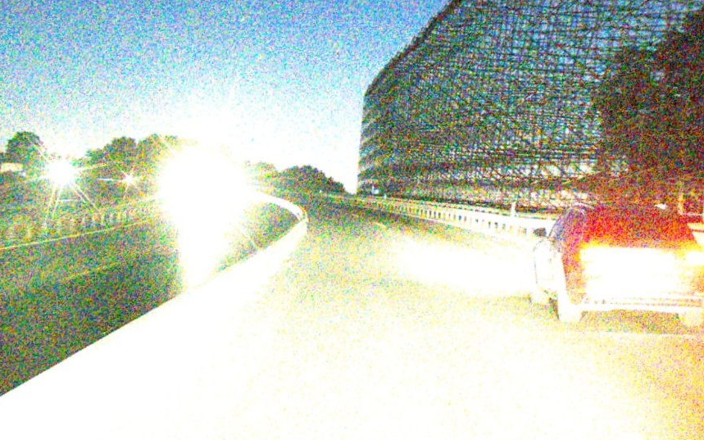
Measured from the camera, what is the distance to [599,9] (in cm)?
5491

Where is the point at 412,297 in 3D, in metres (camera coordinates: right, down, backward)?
(0.89, 1.09, -19.48)

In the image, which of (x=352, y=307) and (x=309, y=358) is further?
(x=352, y=307)

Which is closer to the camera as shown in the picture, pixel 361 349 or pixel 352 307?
pixel 361 349

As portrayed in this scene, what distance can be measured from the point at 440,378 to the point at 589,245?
4.46 m

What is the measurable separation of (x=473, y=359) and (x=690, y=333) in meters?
4.15

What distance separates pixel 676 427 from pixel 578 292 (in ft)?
20.8

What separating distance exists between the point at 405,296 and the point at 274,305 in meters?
2.58

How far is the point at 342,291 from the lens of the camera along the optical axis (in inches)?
822

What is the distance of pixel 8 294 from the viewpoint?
1903 centimetres

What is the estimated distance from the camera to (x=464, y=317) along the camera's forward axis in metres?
16.8

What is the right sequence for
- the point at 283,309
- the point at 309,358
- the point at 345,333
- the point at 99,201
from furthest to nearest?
the point at 99,201 > the point at 283,309 > the point at 345,333 > the point at 309,358

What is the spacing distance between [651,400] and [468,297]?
9.93 meters

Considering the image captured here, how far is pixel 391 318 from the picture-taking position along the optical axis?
16566mm

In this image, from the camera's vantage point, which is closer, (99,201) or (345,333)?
(345,333)

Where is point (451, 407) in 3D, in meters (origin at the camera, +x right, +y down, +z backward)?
(0.74, 1.32, -9.81)

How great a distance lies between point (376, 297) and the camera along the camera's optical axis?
1942 centimetres

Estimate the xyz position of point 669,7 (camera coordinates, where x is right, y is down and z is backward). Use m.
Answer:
(12.77, -8.16, -52.59)

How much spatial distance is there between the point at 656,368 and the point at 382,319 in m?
4.70

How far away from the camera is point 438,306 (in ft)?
60.4

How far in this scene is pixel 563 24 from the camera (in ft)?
213

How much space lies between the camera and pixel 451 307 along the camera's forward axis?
18050 mm

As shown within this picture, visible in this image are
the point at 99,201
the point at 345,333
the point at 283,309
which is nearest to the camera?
the point at 345,333
